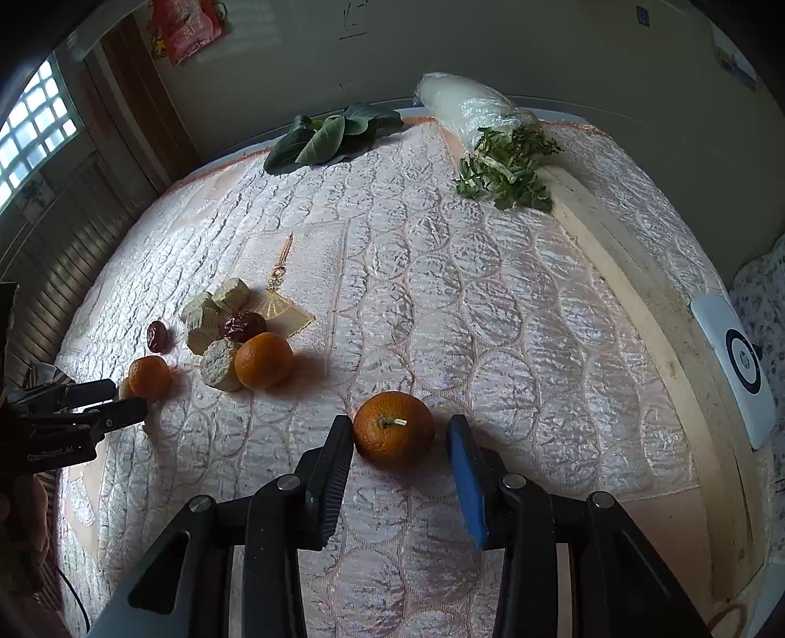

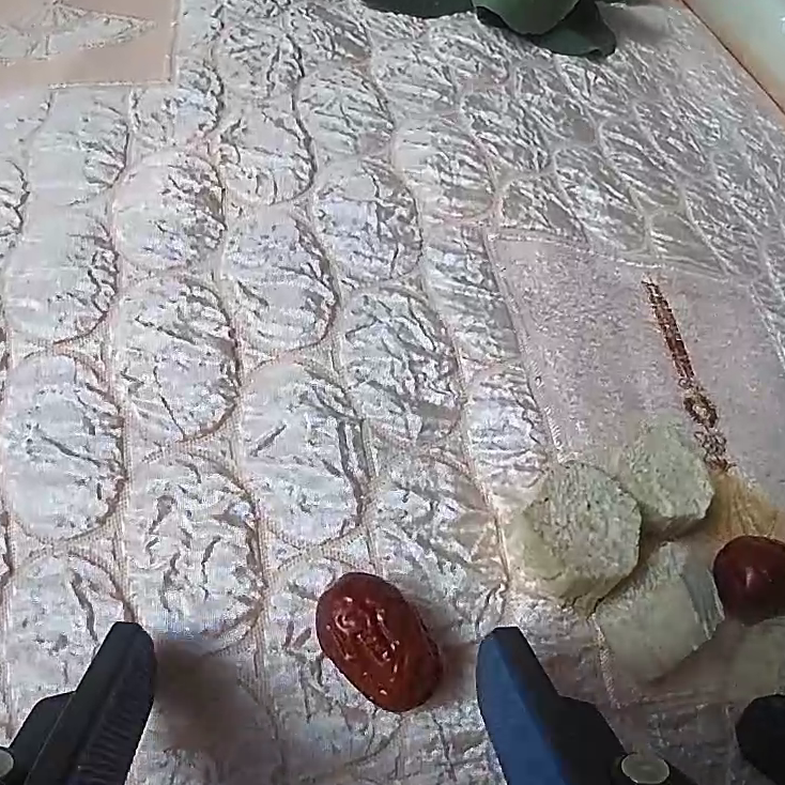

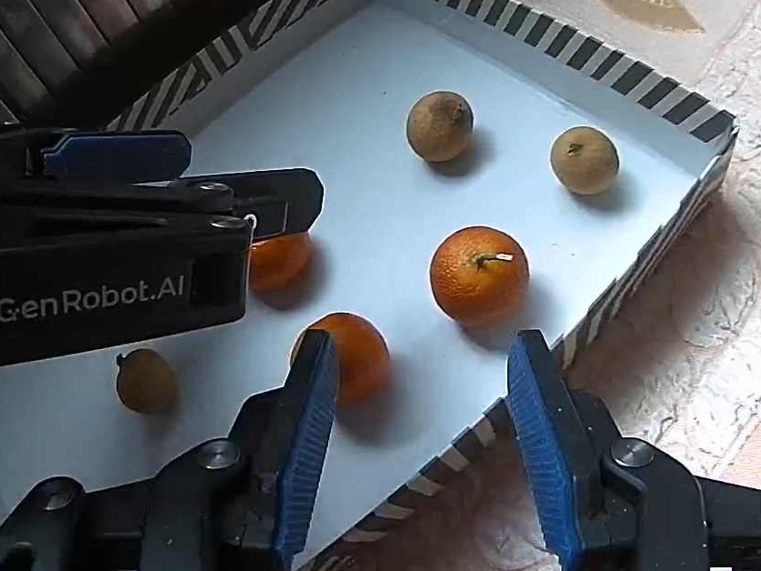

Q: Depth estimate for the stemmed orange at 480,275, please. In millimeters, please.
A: 163 mm
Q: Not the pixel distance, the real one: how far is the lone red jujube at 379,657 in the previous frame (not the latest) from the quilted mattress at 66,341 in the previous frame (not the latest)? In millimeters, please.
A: 100 mm
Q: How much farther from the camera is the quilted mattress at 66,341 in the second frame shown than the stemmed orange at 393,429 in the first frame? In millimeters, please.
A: 40 mm
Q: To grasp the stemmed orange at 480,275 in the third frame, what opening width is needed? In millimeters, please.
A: 31 mm
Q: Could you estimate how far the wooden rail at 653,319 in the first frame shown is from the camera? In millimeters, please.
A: 109 mm
